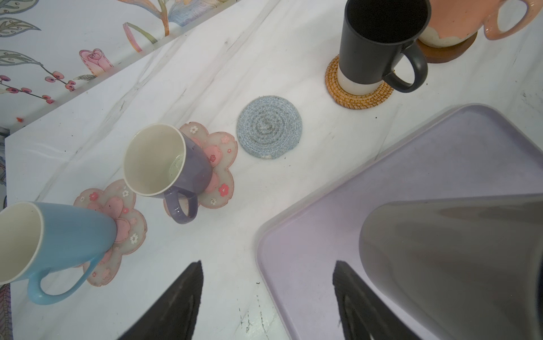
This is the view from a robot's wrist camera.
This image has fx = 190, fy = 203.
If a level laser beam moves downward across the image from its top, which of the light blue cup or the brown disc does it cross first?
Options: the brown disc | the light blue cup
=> the brown disc
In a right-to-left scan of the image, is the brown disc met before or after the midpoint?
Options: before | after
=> before
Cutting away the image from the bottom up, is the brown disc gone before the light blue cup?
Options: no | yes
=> no
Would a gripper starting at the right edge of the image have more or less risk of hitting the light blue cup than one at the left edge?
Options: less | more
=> less
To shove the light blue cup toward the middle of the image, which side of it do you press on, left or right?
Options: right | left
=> left
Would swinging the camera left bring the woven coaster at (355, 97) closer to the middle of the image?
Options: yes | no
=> no
